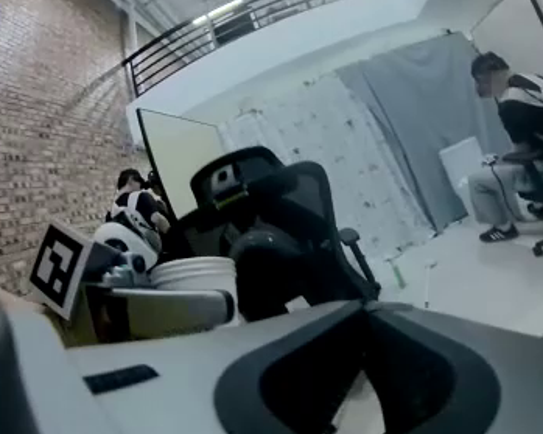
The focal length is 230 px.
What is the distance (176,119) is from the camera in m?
1.677

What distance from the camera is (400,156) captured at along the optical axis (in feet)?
5.585

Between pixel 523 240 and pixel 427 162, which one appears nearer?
pixel 523 240

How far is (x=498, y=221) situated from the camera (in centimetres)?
99.2

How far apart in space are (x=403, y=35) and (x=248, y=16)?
220.1cm

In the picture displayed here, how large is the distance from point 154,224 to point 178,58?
2.646 metres

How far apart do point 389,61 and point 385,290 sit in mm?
1931

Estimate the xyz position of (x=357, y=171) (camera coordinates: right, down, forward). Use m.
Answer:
(0.702, -0.378, 1.861)

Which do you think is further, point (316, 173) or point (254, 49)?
point (254, 49)

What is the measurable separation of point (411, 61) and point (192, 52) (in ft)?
9.482

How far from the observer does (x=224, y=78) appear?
2739mm

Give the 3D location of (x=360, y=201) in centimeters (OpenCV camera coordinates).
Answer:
(73.9, -12.5, 189.7)

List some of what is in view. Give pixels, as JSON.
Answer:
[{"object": "cups", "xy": [195, 276]}]

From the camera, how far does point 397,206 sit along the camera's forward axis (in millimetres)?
1793

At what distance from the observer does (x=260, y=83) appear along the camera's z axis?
2.831m

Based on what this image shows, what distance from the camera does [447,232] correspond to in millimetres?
1632

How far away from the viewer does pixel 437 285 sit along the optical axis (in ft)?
3.830

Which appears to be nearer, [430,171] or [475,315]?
[475,315]
